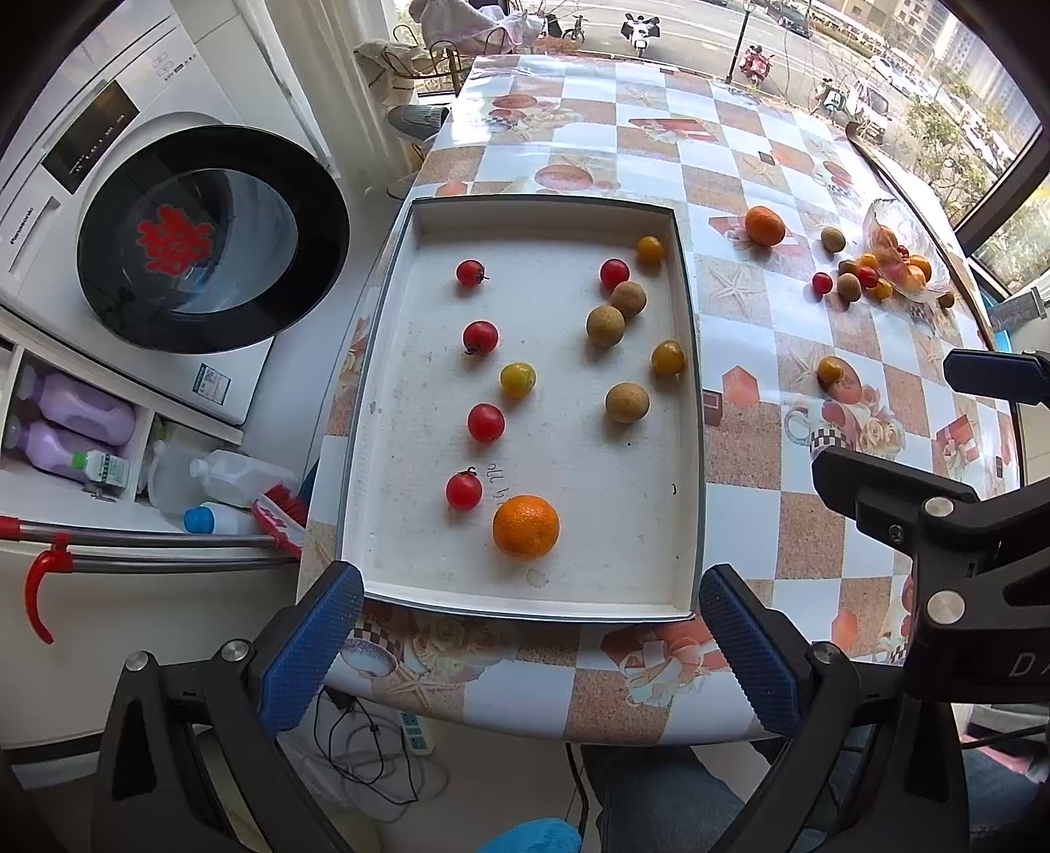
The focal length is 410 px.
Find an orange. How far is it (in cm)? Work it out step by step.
Position in the image: (526, 528)
Endpoints: (492, 527), (559, 527)
Size in the image = 559 - 492 = 67 px
True size ~ 3.7 cm
Depth = focal length * true size / size in the image = 410 * 3.7 / 67 = 22.6 cm
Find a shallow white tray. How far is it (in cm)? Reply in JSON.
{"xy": [625, 490], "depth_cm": 24.8}
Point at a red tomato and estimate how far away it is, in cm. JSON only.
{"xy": [486, 422], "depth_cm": 24.0}
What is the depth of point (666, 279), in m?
0.281
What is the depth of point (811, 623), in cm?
22.1
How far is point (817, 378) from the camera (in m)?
0.262
